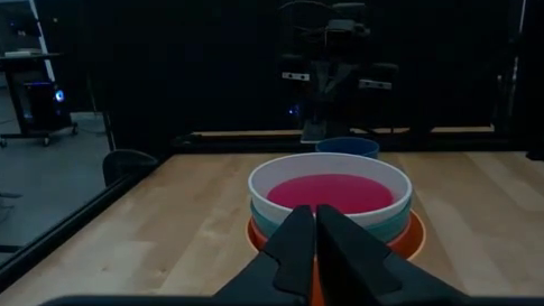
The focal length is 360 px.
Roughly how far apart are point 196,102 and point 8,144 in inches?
161.35

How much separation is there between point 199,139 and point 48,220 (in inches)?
80.37

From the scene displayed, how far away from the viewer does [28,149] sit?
3.965m

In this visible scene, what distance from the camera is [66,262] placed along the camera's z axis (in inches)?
17.00

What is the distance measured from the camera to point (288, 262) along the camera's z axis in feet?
0.224

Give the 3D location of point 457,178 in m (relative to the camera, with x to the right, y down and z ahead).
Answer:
(0.304, 0.043, 0.589)

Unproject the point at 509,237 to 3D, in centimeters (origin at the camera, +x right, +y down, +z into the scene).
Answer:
(28.4, 10.0, 42.4)

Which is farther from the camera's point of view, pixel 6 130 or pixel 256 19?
pixel 6 130

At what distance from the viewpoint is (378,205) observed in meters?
0.346

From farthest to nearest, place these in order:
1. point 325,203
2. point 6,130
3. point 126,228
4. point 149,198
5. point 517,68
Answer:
point 6,130 > point 517,68 > point 149,198 > point 126,228 > point 325,203

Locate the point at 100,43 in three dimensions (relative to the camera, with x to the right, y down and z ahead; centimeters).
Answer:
(-60.7, -38.8, 129.2)

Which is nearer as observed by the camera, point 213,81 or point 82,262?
point 82,262

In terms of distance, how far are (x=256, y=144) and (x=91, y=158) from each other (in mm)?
3235

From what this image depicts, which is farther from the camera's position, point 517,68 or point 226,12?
point 226,12

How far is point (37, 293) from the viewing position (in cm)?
38.3

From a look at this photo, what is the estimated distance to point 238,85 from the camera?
3.881 feet

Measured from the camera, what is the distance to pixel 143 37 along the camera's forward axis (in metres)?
1.235

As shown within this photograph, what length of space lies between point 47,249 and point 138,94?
0.927 metres

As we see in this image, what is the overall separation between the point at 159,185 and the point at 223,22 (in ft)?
2.260

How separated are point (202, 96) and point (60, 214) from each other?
6.008ft

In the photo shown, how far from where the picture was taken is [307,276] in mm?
64

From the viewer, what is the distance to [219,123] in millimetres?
1237

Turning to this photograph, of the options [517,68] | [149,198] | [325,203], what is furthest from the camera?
[517,68]
